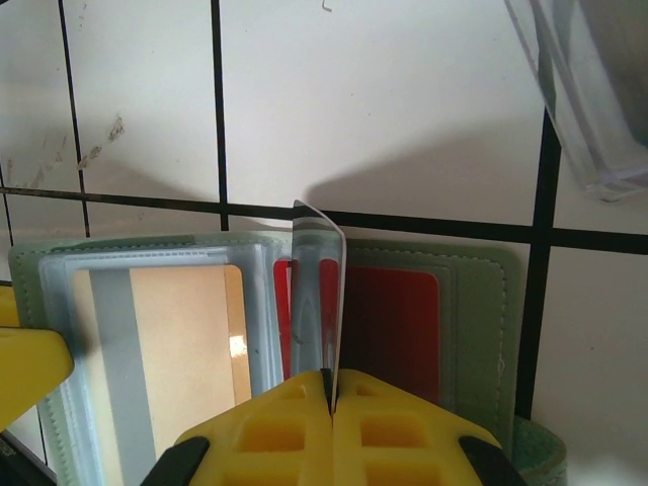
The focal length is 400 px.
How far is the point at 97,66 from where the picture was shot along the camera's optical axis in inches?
6.71

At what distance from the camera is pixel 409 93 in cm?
9.8

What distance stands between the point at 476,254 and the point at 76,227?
0.197 m

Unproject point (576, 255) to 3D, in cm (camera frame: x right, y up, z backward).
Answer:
(5.4, -0.2, -8.4)

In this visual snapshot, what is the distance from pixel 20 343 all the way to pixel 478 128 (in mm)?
139

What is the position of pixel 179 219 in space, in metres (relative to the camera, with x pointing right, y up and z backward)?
(-0.056, 0.011, -0.156)

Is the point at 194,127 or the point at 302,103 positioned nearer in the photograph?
the point at 302,103

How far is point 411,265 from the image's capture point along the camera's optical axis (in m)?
0.104

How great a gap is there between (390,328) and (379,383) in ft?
0.091

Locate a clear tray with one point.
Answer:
(582, 112)

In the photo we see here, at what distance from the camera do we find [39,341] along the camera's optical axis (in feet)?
0.400

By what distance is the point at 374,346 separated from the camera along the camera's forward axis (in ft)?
0.365

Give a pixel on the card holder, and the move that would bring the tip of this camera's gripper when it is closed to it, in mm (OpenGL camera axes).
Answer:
[506,345], offset (42, 11, -2)

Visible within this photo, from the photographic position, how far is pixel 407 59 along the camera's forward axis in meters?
0.097

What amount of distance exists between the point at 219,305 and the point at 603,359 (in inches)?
4.16

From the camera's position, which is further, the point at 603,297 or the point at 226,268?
the point at 226,268

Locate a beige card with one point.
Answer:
[173,345]

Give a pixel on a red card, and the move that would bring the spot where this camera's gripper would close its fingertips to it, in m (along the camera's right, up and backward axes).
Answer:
(390, 324), offset (0.016, 0.014, -0.015)

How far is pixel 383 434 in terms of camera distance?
7.0 cm

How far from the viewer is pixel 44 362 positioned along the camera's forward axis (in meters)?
0.123

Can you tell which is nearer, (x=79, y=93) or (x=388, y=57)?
(x=388, y=57)
